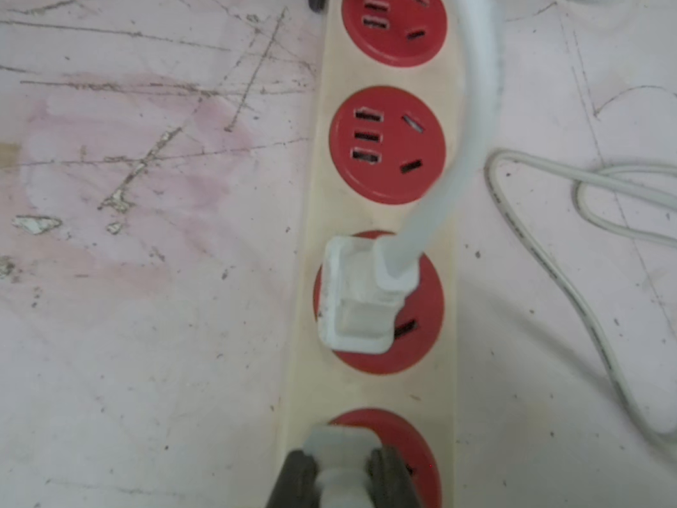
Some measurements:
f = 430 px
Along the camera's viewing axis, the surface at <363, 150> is 5.2 inches out.
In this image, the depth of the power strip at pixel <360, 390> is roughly 4.5 inches.
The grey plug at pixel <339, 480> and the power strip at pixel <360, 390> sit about 1.2 inches from each other.
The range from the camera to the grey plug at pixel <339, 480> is 3.4 inches.
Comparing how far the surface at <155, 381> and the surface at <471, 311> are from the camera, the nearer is the surface at <155, 381>.
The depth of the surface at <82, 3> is 5.9 inches.
